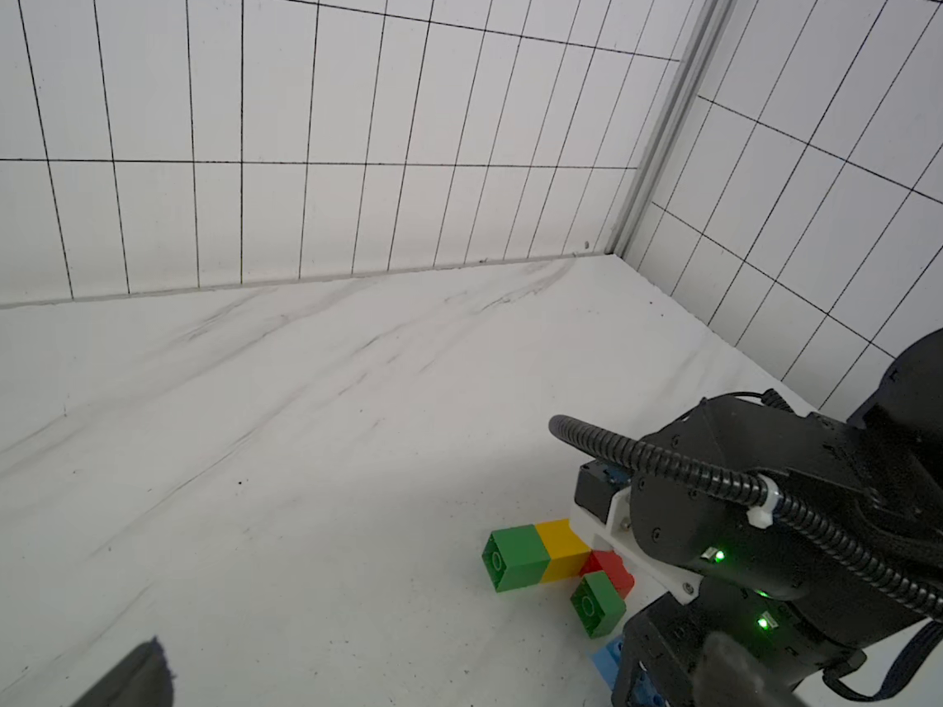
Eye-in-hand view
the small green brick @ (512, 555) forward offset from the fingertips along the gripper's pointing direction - 24 centimeters
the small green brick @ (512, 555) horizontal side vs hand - right
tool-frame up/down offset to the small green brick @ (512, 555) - 23 centimeters down
